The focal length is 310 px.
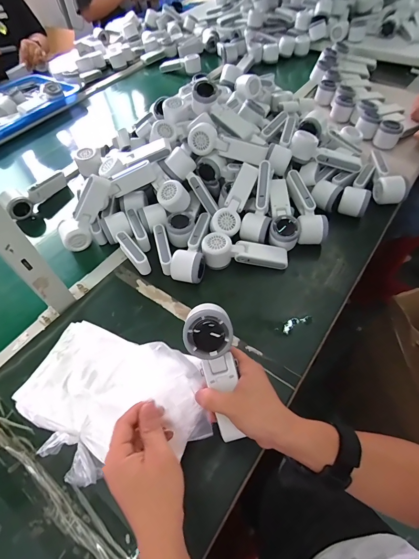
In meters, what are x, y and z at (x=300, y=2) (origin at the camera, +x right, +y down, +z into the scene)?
(0.337, -1.027, 1.148)

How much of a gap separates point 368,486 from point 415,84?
47.97 inches

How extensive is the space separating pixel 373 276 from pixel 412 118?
0.61 m

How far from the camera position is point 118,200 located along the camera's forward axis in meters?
0.69

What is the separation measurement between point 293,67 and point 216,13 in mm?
473

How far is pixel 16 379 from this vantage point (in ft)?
1.59

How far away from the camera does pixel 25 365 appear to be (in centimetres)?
49.6

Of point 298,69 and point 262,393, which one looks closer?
point 262,393

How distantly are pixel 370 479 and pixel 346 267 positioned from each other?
36.5 cm

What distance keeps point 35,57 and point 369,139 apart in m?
1.31

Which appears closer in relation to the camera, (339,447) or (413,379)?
(339,447)

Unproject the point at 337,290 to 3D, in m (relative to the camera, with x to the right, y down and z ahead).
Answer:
(0.230, 0.020, 0.558)

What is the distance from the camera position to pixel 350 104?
84.3cm

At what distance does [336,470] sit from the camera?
13.68 inches

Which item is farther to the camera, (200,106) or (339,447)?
(200,106)

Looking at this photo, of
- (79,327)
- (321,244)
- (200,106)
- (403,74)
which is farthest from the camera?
(403,74)

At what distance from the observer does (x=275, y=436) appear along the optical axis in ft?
1.14

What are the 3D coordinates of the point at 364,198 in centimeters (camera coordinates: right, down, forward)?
(32.1, -16.8, 64.2)

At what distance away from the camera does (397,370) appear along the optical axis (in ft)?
2.38

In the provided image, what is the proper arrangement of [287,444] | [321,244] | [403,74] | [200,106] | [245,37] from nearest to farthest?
[287,444]
[321,244]
[200,106]
[403,74]
[245,37]

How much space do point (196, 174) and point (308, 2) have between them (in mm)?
966

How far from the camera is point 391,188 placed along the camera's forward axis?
0.65 metres

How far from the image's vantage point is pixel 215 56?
1280mm
